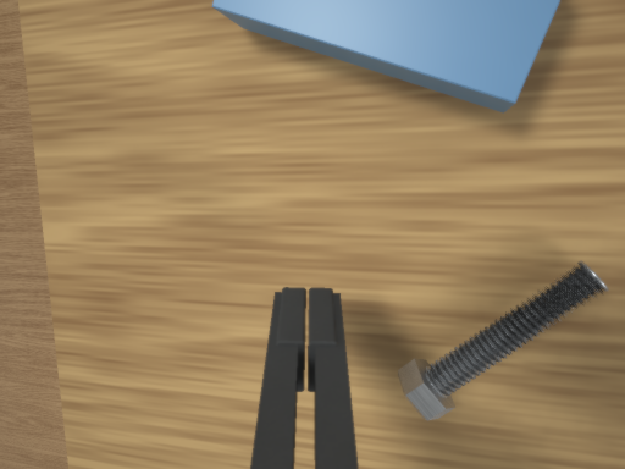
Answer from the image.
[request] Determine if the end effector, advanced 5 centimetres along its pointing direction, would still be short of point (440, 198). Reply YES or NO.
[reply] NO
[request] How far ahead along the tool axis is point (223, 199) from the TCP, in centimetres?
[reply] Estimated 5.2 centimetres.
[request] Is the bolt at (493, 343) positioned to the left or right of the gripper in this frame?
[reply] Confirmed: right.
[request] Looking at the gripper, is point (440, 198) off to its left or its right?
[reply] Right, that's it.
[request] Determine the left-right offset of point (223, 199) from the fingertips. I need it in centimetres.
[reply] Should be 3.3 centimetres to the left.
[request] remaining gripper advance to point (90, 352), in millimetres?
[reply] Approximately 50 millimetres.
